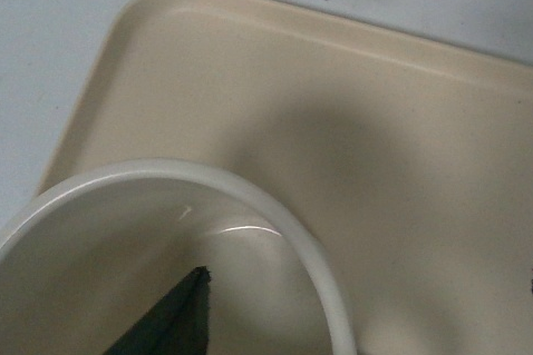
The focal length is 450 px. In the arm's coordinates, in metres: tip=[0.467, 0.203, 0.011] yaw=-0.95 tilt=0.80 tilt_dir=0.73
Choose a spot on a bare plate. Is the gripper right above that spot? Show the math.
Bare plate: at (462, 121)
Going straight down, the gripper lands at: (356, 280)
Error right in the picture ≈ 0.044 m
Error up in the picture ≈ 0.065 m
Picture right, in the arm's axes = (cos(yaw), sin(yaw)) = (cos(-0.95), sin(-0.95)) = (0.582, -0.813)
Picture up, in the arm's axes = (-sin(yaw), cos(yaw)) = (0.813, 0.582)
Move = error right · picture right + error up · picture up = 0.044 · (0.582, -0.813) + 0.065 · (0.813, 0.582) = (0.078, 0.002) m
New position = tip + move = (0.467, 0.203) + (0.078, 0.002) = (0.545, 0.205) m
Distance to move = √(0.078² + 0.002²) = 0.078 m
Lined up (within 0.02 m)? 0.078 ≥ 0.02, so no
